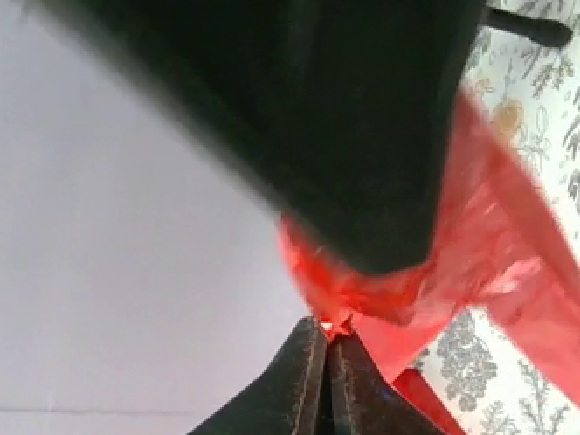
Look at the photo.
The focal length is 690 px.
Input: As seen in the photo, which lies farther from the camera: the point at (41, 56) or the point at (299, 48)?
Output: point at (41, 56)
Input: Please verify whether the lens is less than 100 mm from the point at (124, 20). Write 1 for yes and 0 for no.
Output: 1
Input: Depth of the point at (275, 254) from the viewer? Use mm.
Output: 640
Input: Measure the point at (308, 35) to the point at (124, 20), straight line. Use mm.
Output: 18
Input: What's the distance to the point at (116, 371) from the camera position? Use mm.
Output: 571
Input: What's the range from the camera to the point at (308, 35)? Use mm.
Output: 66
